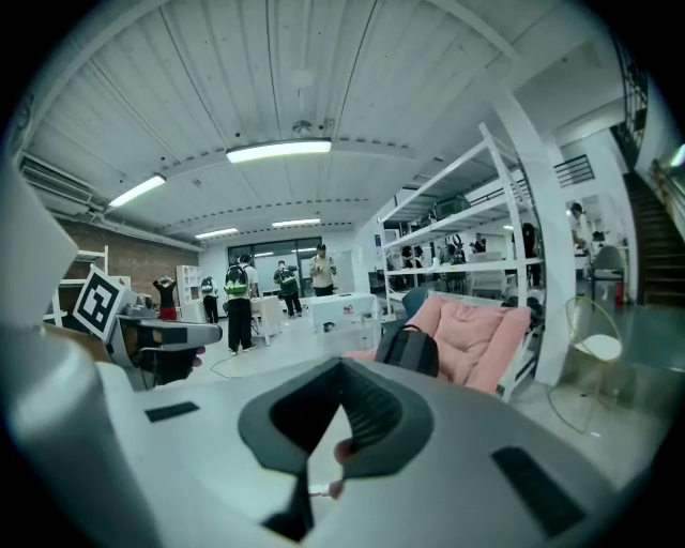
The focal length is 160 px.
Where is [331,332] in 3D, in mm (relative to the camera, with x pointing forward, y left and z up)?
(2967, 235, -1077)

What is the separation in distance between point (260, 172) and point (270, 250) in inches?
119.25

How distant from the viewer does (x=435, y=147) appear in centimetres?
171.7

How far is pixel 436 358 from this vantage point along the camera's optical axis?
0.605 metres

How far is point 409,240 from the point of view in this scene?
2.031 metres

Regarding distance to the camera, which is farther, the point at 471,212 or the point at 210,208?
the point at 210,208

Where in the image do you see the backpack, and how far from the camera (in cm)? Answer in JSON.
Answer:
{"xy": [414, 350], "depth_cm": 54.9}

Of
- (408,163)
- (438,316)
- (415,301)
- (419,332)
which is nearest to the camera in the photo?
(419,332)

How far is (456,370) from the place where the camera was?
578mm

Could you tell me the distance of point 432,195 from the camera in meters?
1.632

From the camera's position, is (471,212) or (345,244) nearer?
(471,212)

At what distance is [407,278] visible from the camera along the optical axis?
18.999ft

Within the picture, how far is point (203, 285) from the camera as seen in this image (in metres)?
3.816

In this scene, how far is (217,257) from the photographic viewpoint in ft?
15.067

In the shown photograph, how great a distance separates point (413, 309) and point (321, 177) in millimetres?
2712

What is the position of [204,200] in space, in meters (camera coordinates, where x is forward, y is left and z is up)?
(2.560, 2.873, 1.557)

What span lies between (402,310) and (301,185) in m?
3.117

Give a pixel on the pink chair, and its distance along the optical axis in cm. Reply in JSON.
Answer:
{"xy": [483, 332], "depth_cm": 54.9}

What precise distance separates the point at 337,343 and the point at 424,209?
2.428 metres
